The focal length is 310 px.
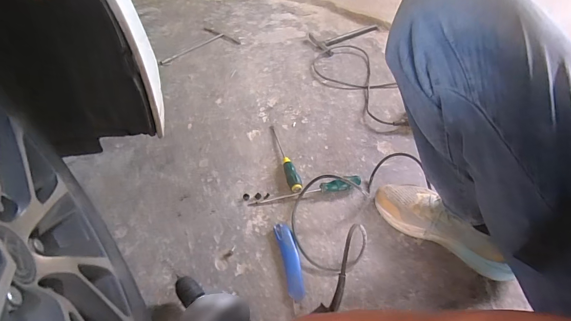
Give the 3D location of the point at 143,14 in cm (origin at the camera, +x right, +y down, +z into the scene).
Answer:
(-63.8, -65.9, 139.7)

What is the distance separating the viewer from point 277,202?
71.9 cm

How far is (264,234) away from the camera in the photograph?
66.2 centimetres

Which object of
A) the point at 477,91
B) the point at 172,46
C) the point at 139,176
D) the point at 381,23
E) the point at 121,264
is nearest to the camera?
the point at 477,91

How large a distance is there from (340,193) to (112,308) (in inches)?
19.68

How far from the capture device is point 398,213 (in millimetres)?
654

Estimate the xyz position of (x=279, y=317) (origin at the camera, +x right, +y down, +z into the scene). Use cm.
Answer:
(-1.1, 28.1, 55.4)

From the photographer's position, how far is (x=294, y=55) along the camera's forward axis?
1.195m

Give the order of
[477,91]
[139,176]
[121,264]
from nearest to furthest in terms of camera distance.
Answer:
[477,91]
[121,264]
[139,176]

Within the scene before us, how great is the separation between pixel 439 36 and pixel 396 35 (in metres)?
0.067

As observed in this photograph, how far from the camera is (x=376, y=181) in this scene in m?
0.761

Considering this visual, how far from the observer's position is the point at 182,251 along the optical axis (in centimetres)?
62.7

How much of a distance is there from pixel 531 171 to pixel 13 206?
568 millimetres

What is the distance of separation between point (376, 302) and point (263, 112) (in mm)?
607

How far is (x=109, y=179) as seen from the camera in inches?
29.56

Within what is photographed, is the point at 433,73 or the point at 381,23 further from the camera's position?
the point at 381,23

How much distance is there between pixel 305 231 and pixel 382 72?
2.370 ft

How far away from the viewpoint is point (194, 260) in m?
0.617

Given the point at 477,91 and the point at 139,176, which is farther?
the point at 139,176

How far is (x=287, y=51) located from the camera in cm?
121.1

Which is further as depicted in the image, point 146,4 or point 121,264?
point 146,4

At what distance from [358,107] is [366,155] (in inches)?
7.89

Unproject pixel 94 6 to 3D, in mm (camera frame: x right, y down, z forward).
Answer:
(-260, -210, 423)
